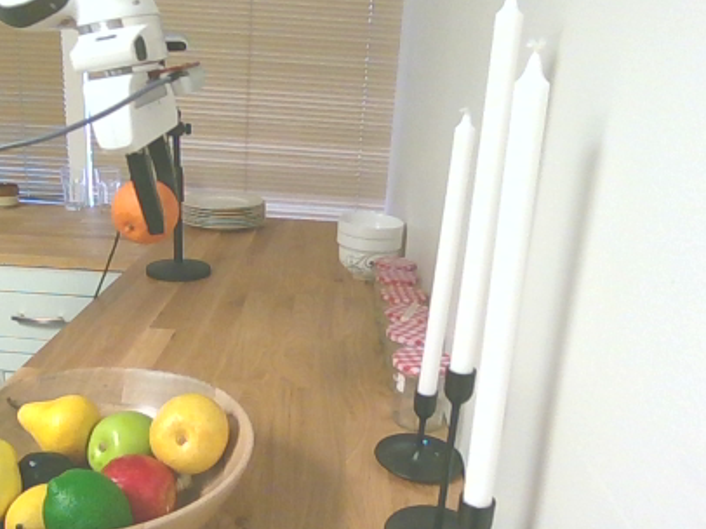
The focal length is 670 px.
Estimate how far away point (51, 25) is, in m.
0.721
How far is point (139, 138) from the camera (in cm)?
67.9
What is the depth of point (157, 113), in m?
0.748
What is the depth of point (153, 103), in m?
0.740
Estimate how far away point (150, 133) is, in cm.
71.6
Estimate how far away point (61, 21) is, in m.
0.729
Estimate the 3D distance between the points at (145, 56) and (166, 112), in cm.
10.8
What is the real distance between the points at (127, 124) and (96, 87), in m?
0.045
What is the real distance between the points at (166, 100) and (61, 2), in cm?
15.4
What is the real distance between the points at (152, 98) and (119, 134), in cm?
9.4
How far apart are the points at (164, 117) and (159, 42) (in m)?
0.090
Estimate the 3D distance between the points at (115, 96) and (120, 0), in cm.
10.5
